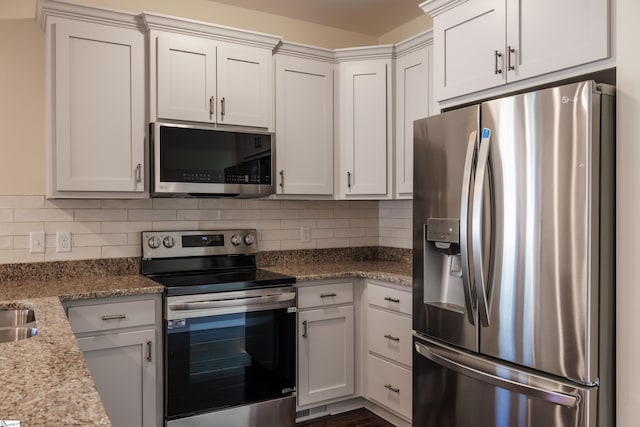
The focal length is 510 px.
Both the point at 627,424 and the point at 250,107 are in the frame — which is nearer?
the point at 627,424

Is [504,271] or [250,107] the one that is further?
[250,107]

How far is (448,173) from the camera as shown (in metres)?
2.16

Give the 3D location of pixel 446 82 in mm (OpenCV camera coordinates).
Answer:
(608, -630, 2471)

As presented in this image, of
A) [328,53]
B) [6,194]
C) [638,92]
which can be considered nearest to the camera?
[638,92]

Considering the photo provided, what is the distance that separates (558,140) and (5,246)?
2716 millimetres

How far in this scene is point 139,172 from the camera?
2771 mm

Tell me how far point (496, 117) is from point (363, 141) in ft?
4.73

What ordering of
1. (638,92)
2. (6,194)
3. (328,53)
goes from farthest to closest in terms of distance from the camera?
(328,53), (6,194), (638,92)

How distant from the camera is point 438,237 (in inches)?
85.9

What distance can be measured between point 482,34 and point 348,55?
1226 mm

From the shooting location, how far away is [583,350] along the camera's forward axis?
1.71 meters

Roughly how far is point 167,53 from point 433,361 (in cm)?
211

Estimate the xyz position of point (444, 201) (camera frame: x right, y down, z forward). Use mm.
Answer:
(528, -51, 2178)

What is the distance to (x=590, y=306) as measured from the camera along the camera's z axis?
5.56 ft

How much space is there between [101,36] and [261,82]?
2.96ft

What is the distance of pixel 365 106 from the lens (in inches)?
131

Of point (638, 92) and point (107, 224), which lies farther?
point (107, 224)

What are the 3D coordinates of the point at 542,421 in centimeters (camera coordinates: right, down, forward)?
(79, 74, 182)

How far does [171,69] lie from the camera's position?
2836 millimetres

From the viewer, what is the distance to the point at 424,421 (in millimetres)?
2344

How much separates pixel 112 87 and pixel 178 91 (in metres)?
0.34

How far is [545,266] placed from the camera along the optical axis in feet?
5.88
